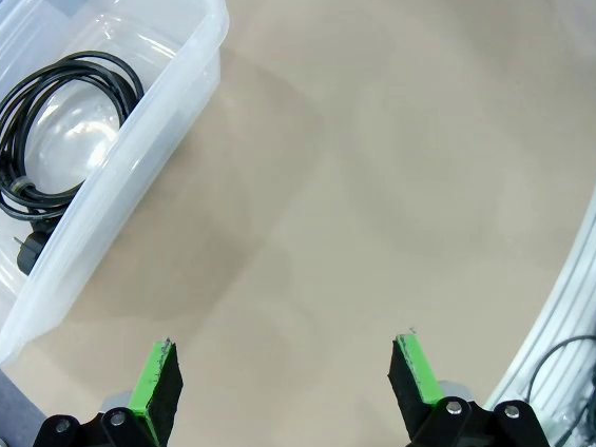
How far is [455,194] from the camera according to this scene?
1.083ft

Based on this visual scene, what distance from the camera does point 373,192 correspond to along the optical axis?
32.8 centimetres

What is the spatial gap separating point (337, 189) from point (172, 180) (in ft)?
0.472

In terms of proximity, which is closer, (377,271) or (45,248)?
(45,248)

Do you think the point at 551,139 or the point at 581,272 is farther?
the point at 581,272

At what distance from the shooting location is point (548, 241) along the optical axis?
1.078ft

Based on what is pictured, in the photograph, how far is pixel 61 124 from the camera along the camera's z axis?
1.030ft

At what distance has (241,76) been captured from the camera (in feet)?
1.105

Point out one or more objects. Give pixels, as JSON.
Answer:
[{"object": "clear plastic bin", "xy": [143, 159]}]

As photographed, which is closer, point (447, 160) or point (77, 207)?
point (77, 207)

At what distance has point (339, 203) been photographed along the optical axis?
1.067ft

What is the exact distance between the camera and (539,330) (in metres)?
0.463

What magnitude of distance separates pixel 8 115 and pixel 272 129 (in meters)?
0.256

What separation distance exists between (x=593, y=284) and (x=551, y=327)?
112mm

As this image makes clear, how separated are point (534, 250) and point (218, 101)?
334mm

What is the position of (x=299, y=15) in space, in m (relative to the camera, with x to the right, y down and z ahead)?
(0.002, -0.210, 0.347)

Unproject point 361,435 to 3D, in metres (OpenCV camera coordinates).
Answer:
(0.058, 0.189, 0.302)

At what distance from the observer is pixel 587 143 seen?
1.129 feet
